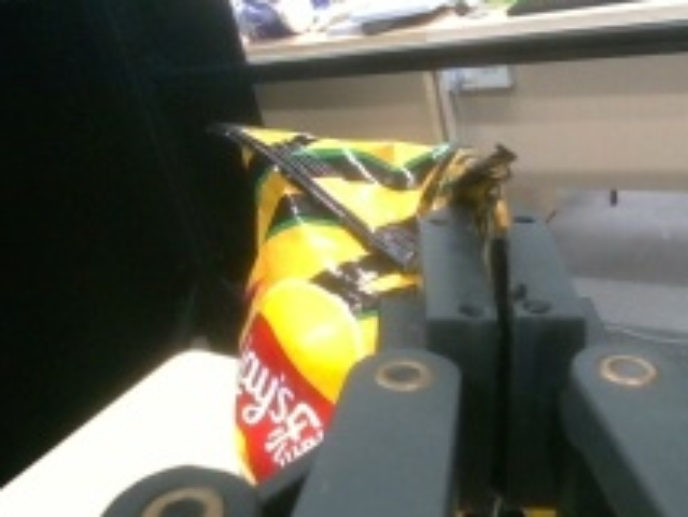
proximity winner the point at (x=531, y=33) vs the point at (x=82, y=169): point at (x=531, y=33)
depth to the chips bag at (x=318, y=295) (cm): 14.1
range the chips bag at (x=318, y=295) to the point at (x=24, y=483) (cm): 57.6
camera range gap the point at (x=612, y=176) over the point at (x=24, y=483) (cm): 91.2
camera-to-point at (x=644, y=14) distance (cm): 121.4
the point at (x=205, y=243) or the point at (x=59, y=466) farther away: point at (x=205, y=243)
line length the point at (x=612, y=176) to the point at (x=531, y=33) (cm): 65.3
